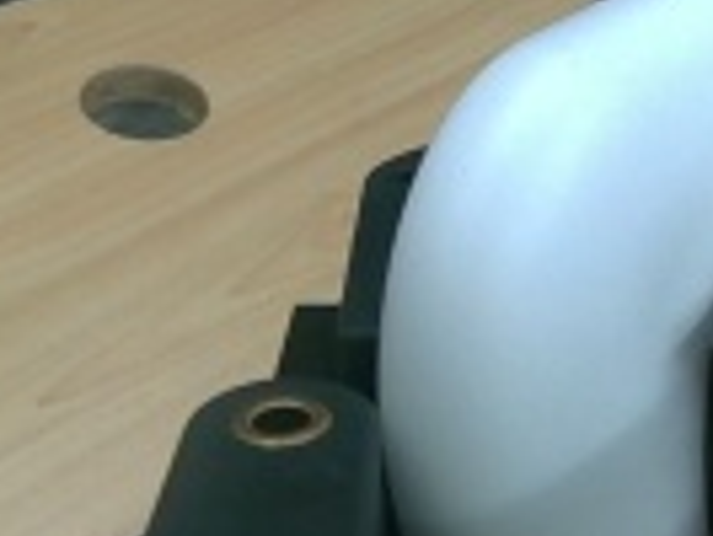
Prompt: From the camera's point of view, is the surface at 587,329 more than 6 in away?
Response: no

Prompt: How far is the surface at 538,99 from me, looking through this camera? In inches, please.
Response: roughly 3.3 in

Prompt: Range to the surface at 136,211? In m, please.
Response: roughly 0.430 m

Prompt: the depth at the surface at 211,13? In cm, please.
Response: roughly 53.4 cm

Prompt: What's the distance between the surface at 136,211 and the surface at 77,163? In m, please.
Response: roughly 0.034 m

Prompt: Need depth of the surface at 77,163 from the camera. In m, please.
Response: roughly 0.445 m

